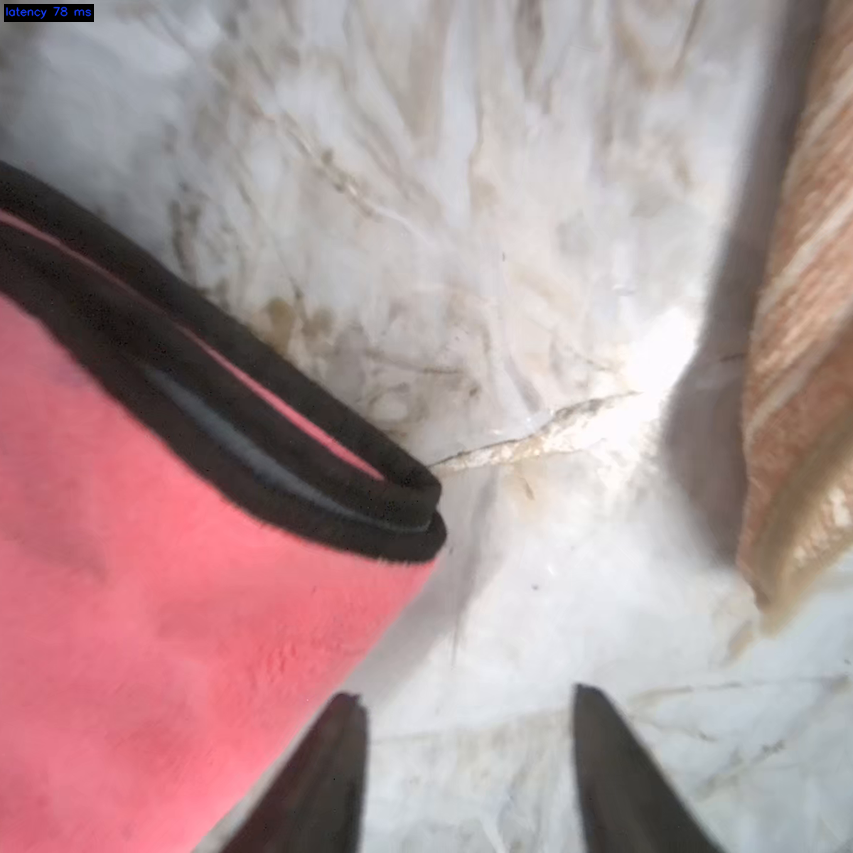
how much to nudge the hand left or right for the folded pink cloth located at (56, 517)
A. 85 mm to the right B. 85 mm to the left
B
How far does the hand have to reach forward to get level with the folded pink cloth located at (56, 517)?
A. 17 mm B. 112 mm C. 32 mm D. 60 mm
A
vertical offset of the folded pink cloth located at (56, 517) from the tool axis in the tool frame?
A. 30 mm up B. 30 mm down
A
